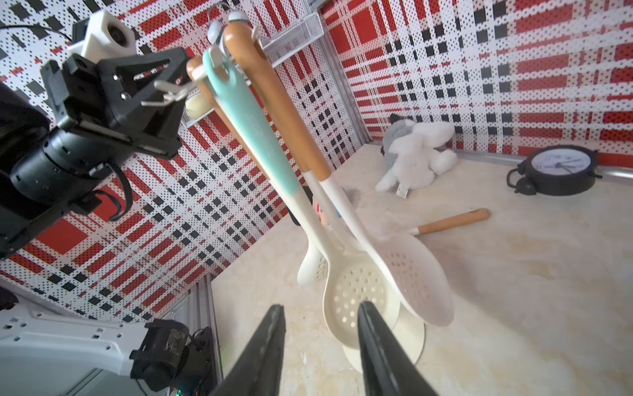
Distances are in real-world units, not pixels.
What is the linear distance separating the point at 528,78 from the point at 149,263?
40.01 inches

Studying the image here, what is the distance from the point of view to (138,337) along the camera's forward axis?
389mm

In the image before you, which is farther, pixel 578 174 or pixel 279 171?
pixel 578 174

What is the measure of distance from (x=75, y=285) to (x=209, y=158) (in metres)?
0.47

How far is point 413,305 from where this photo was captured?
0.760 feet

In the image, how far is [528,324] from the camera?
0.29 meters

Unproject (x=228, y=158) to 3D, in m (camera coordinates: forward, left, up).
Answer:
(0.690, 0.280, 0.106)

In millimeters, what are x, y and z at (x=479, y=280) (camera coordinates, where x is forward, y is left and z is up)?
(353, -256, -126)

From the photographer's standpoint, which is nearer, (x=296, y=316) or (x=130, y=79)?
(x=130, y=79)

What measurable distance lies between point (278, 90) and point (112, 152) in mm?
195

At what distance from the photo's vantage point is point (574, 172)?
14.39 inches

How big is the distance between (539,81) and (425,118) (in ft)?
0.87

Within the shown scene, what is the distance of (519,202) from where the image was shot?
1.347 ft

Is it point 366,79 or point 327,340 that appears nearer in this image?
point 327,340

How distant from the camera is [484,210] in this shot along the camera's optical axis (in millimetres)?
414

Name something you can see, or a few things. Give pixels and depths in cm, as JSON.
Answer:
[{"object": "brown-handled skimmer", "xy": [416, 274], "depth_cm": 26.0}, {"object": "teal-handled skimmer", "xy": [356, 294], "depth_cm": 27.0}, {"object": "plush toy", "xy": [414, 154], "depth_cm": 50.6}]

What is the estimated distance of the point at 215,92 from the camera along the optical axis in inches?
5.62

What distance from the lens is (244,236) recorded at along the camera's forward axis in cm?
78.4
